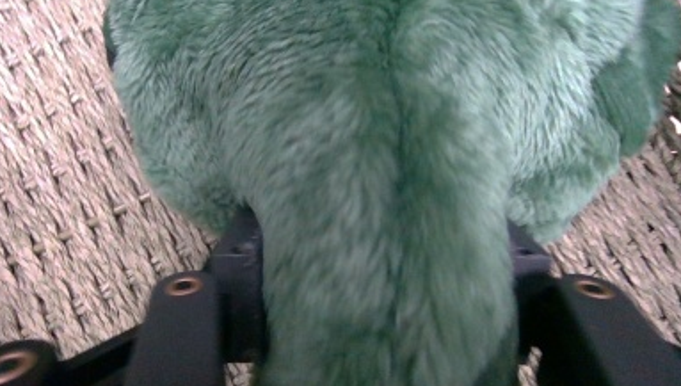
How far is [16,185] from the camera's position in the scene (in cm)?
14.4

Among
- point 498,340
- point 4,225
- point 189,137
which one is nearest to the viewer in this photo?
point 498,340

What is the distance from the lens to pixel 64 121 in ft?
0.49

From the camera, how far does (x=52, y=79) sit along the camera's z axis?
151 millimetres

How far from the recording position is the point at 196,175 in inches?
3.52

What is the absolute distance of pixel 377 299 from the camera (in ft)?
0.22

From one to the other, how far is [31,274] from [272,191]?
0.12 m

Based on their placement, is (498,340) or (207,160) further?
(207,160)

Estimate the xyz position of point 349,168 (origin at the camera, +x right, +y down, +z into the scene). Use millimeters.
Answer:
(2, -5, 71)

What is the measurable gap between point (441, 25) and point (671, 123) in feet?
0.44

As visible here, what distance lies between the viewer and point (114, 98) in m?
0.15

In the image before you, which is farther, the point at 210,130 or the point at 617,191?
the point at 617,191

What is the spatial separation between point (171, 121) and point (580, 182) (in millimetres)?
97

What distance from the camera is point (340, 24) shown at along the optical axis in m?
0.08

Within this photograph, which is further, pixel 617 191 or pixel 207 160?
pixel 617 191

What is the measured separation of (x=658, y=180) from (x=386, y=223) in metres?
0.14

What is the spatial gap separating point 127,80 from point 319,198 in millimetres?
56

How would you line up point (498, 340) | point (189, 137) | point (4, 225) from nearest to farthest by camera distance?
1. point (498, 340)
2. point (189, 137)
3. point (4, 225)

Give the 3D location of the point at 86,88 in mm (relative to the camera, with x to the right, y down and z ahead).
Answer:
(-103, -42, 151)

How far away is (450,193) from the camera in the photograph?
70mm

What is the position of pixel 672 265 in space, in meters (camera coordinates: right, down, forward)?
(0.126, 0.028, 0.150)

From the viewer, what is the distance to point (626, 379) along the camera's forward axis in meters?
0.05

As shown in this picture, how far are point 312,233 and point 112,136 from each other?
0.12 meters
